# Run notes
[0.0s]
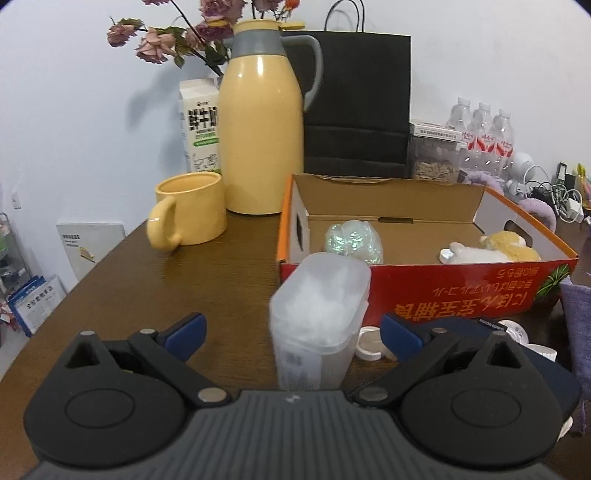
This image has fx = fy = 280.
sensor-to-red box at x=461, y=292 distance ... 7.6 in
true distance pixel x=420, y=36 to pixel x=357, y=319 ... 25.7 in
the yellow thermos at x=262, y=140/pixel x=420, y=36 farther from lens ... pixel x=420, y=36
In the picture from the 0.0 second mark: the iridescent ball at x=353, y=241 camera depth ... 10.2 in
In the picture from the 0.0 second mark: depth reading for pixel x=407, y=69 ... 15.8 in
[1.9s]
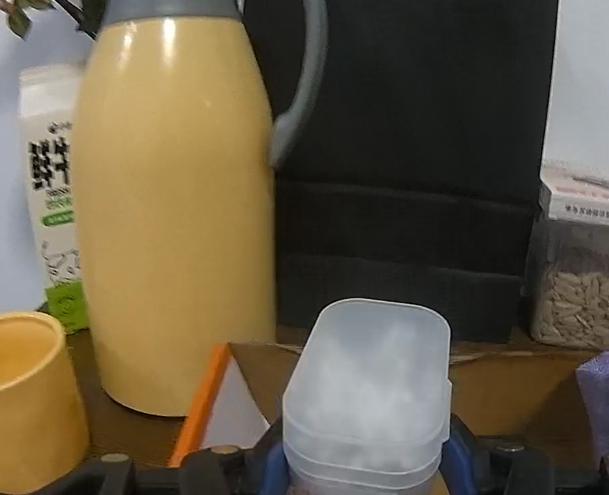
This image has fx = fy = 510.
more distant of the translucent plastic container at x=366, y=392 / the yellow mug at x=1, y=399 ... the yellow mug
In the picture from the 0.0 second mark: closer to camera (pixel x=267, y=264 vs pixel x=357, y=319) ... pixel x=357, y=319
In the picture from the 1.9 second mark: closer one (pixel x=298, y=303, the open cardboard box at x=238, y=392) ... the open cardboard box at x=238, y=392
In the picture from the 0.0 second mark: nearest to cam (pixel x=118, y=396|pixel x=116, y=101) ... pixel x=118, y=396
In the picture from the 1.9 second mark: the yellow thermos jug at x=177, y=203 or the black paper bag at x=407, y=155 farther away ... the black paper bag
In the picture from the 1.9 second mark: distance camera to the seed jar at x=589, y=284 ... 14.9 in
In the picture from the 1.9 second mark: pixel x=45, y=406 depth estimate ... 9.6 in
